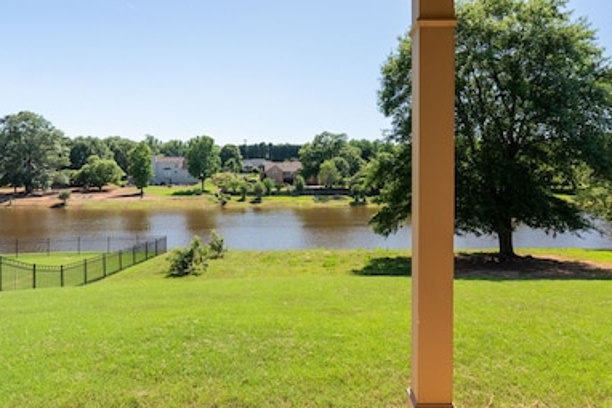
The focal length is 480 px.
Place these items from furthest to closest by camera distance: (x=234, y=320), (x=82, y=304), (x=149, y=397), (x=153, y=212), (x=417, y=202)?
(x=153, y=212) > (x=82, y=304) > (x=234, y=320) > (x=149, y=397) > (x=417, y=202)

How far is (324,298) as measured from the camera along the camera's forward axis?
23.1 feet

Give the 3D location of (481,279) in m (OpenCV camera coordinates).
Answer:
(3.72, 1.58, 9.99)

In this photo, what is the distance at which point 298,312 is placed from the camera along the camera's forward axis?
5.89 meters

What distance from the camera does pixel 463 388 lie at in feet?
11.9

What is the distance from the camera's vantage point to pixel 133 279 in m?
12.3

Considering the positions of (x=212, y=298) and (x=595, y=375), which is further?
(x=212, y=298)

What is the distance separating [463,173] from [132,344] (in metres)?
11.0

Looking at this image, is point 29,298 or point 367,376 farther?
point 29,298

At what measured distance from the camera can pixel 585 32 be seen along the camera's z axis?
13.3 meters

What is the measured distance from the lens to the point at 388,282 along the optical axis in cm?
890

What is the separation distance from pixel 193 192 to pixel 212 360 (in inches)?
2046

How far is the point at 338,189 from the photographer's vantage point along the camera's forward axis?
152 ft

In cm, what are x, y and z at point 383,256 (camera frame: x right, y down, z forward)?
(241, 160, 1463)

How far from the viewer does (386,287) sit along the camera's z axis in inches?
321

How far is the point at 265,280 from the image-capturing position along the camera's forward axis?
9790mm

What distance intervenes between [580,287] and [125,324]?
7076 mm

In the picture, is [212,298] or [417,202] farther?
[212,298]

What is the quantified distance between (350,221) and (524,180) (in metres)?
16.1

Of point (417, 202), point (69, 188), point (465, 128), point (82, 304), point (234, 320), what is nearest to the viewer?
point (417, 202)

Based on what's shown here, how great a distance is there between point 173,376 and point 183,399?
0.41m

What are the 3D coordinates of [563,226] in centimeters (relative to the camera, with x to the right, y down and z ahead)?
(759, 65, 1377)

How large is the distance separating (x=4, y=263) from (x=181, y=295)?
26.8 feet
